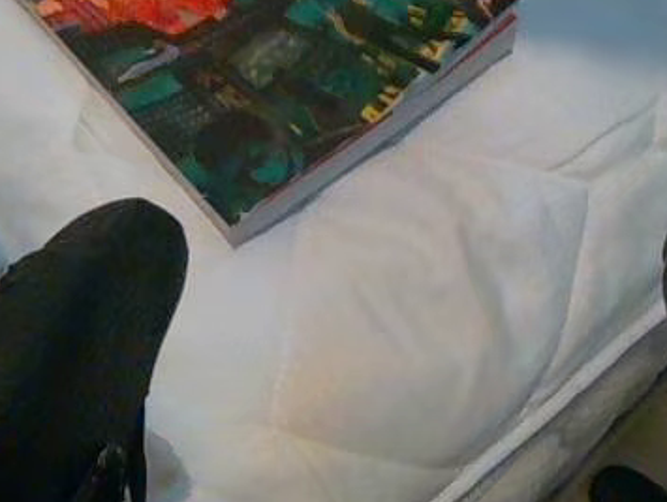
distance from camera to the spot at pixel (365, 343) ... 29.5 centimetres
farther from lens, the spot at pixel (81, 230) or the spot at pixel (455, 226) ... The spot at pixel (455, 226)
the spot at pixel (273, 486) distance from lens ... 28.0 centimetres
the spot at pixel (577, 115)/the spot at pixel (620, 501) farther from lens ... The spot at pixel (620, 501)
